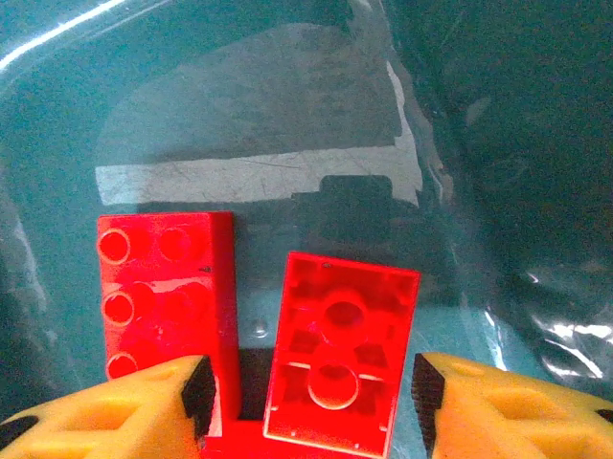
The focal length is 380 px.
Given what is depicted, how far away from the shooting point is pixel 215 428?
0.322 feet

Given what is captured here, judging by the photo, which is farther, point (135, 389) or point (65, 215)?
point (65, 215)

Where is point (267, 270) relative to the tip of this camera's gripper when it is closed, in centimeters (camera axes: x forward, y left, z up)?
(2.1, 1.4, 2.3)

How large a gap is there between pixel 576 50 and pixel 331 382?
0.358ft

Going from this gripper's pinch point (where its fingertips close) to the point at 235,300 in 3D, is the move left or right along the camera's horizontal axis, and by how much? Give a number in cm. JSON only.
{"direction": "left", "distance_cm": 2.3}

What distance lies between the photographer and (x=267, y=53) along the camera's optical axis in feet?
0.357

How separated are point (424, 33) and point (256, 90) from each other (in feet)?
0.163

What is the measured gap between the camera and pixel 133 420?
0.200 feet

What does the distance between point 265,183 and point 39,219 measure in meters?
0.074

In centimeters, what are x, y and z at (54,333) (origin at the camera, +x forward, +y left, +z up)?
(11.9, 8.2, -3.3)

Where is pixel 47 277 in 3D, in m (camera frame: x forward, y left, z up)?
(0.119, 0.084, -0.016)

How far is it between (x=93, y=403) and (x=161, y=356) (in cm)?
2.8

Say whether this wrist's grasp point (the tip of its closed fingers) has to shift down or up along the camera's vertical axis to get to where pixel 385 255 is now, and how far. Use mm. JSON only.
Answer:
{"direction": "up", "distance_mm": 28}

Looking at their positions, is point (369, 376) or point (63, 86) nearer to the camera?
point (369, 376)

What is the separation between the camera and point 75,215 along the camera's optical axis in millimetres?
117

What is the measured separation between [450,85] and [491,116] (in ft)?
0.047

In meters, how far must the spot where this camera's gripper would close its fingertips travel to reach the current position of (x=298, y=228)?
0.041

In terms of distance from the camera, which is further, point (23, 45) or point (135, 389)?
point (23, 45)

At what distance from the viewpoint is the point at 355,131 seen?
4.28 inches

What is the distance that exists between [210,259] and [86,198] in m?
0.053

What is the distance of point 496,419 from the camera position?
0.197 feet

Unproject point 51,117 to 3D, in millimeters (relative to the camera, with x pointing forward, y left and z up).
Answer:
(114, 80, 35)

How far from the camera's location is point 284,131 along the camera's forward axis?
11.1 centimetres

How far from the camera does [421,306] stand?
0.110 meters

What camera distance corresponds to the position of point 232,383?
10.5cm
